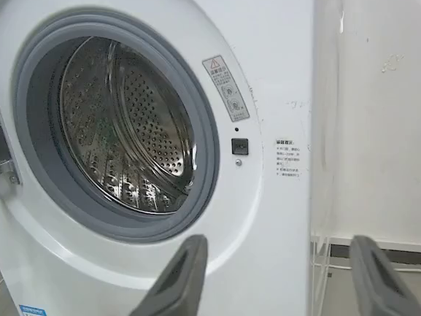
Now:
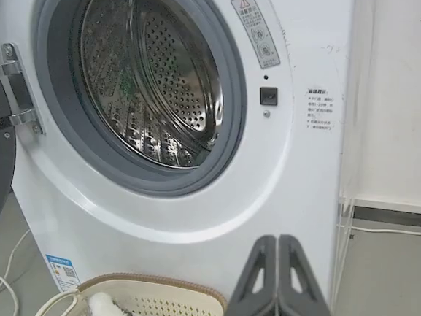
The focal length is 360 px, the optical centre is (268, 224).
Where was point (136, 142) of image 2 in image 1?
[114, 189]
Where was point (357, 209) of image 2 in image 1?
[333, 248]
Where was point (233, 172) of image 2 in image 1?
[208, 217]
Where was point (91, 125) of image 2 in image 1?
[69, 174]
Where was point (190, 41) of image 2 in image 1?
[167, 94]
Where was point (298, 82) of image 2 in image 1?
[266, 134]
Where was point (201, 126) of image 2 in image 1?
[178, 171]
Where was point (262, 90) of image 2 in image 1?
[233, 141]
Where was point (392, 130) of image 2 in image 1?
[363, 172]
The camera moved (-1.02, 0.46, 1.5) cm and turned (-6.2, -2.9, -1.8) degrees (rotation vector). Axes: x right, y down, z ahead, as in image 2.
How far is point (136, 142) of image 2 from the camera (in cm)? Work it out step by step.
In image 1: (114, 189)
Lens distortion: small
Corrected for the turn = (114, 189) rotated by (6.2, 2.9, 1.8) degrees = (134, 146)
Parallax in y = 146 - 142 = 4 px, too small to triangulate
Depth ≈ 65.3 cm
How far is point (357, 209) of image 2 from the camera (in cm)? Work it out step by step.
In image 1: (333, 248)
Lens distortion: small
Corrected for the turn = (333, 248) rotated by (6.2, 2.9, 1.8) degrees = (352, 211)
Parallax in x = 352 - 357 = -5 px, too small to triangulate
Depth ≈ 105.9 cm
